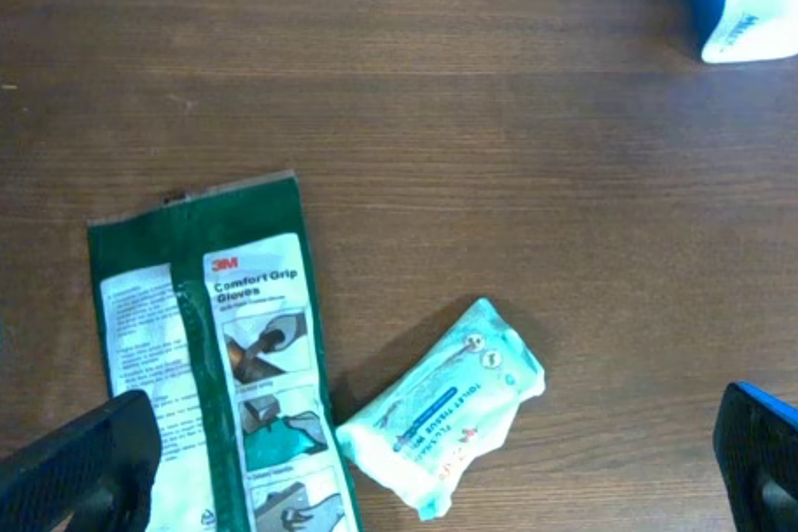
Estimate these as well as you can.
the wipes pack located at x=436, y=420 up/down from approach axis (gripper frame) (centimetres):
down: 16.9
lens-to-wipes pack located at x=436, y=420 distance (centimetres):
31.8
